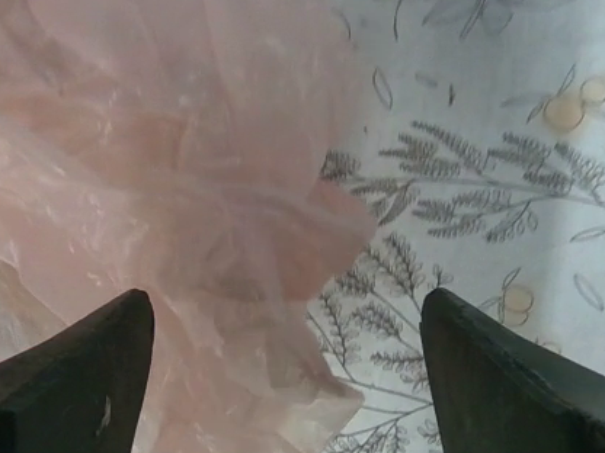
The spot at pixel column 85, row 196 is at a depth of one hundred eighty-eight millimetres.
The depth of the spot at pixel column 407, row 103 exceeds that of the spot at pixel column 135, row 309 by sixty-seven millimetres.
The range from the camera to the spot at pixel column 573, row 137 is one hundred ninety-four millimetres.
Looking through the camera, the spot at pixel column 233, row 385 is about one hundred eighty-six millimetres away.
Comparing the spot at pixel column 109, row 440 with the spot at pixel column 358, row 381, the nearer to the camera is the spot at pixel column 109, row 440.
